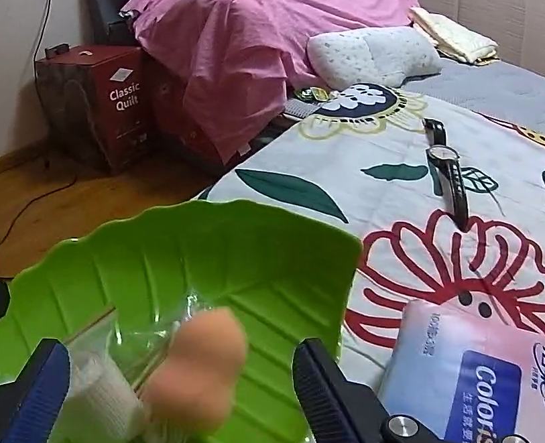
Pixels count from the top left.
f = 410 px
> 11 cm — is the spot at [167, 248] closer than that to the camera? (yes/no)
No.
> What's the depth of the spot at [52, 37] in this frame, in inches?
Approx. 67.4 in.
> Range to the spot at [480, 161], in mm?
Approx. 380 mm.
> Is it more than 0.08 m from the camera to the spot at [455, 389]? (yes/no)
Yes.
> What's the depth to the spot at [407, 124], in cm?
Approx. 44.3 cm.
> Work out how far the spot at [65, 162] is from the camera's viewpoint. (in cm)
Approx. 182.3 cm.
